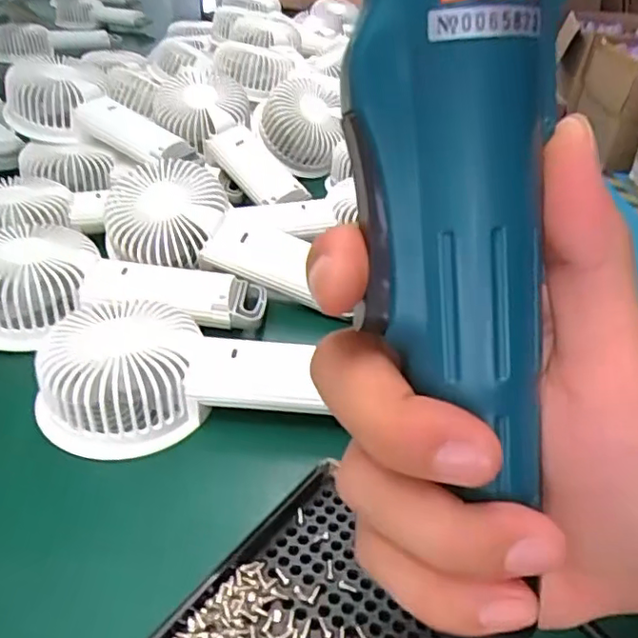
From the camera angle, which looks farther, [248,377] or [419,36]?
[248,377]

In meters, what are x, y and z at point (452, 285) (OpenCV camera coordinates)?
(0.029, -0.007, 0.132)

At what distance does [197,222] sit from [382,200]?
10.55 inches

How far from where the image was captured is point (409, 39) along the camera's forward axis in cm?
12.0

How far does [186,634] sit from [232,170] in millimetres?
357

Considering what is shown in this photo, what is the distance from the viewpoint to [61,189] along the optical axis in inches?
16.74

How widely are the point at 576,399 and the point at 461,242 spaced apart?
4.8 centimetres

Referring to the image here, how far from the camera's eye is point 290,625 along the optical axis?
0.212 metres

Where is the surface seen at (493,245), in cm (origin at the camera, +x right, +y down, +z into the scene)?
(3.7, -1.6, 12.7)

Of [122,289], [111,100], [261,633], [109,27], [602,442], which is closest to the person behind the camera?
[602,442]

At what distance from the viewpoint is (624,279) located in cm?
13.1

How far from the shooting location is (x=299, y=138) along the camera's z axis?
1.726 feet

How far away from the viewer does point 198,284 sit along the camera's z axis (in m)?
0.365

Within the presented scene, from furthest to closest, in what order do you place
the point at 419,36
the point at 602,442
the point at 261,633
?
the point at 261,633 → the point at 602,442 → the point at 419,36

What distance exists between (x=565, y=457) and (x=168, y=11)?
149.5 centimetres

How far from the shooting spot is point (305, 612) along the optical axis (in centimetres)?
21.7

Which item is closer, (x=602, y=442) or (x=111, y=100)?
(x=602, y=442)

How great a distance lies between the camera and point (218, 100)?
0.494m

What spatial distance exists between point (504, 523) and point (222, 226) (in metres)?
0.290

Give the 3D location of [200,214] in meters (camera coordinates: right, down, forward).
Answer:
(-0.075, -0.066, 0.381)

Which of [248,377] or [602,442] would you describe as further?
[248,377]

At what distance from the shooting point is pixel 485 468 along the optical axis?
0.428ft

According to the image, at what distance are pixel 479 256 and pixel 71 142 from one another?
1.445ft
